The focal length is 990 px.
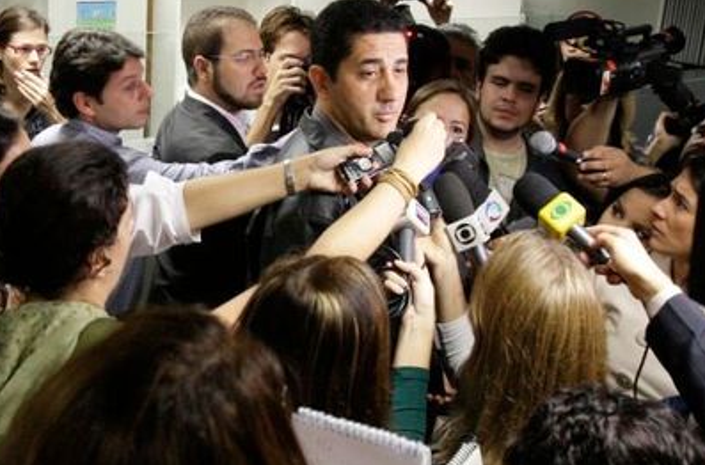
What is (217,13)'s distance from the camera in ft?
10.1

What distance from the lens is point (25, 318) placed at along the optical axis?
1270mm

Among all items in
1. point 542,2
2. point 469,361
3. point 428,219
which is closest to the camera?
point 469,361

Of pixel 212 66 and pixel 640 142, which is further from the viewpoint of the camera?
pixel 640 142

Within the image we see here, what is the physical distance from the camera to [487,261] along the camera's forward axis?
1751 millimetres

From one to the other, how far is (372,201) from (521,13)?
20.4 feet

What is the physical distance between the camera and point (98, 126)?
2.57m

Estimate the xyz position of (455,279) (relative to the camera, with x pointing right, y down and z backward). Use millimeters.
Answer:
(202, 93, -1967)

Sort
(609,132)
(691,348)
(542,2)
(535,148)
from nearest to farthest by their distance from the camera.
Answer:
(691,348) < (535,148) < (609,132) < (542,2)

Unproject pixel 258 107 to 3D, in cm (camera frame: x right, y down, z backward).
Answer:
(-29, -38, -301)

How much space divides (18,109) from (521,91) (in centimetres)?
156

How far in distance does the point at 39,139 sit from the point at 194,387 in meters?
1.82

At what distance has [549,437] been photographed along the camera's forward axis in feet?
3.68

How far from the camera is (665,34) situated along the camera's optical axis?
3579mm

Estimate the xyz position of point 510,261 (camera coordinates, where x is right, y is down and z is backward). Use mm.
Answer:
(260, 49, -1660)

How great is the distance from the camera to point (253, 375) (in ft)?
2.62

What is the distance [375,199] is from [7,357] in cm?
79

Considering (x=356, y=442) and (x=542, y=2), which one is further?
(x=542, y=2)

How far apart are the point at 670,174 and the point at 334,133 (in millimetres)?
957

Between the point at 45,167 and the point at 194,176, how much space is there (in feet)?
3.28

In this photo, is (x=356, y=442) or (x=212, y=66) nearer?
(x=356, y=442)

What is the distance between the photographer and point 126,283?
7.65ft

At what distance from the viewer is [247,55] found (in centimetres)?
300
